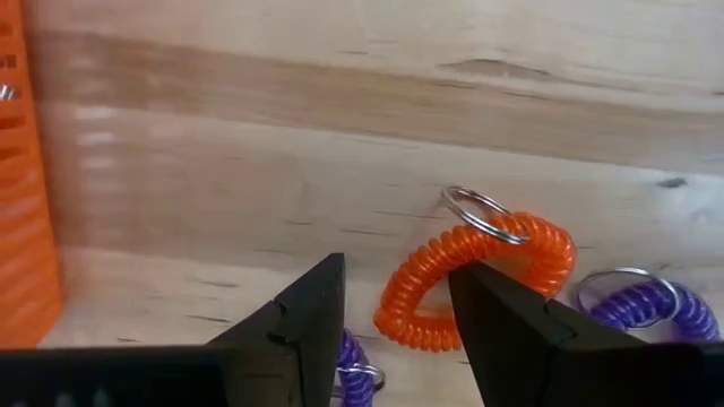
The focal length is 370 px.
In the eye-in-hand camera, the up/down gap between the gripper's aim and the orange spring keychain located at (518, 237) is 12 millimetres up.
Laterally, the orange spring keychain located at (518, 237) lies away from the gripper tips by 30 millimetres to the right.
